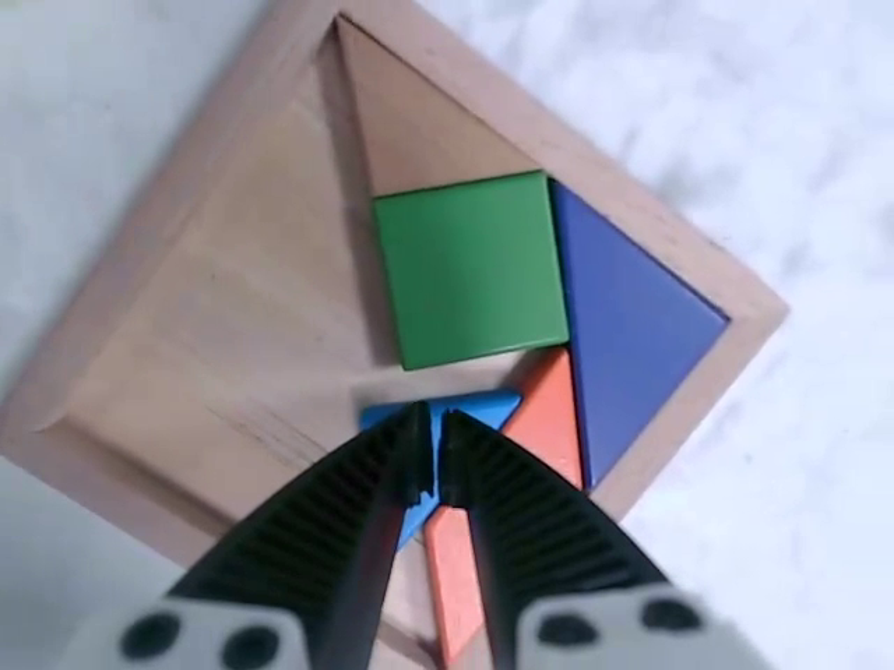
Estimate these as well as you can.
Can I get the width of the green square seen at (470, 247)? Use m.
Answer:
That'd be about 0.034 meters.
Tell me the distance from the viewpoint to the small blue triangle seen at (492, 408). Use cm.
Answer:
Around 13.1 centimeters.
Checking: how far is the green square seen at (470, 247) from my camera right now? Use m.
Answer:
0.124 meters or so.
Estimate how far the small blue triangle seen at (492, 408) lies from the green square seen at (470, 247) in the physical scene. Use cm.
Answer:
Best guess: 3.4 centimeters.
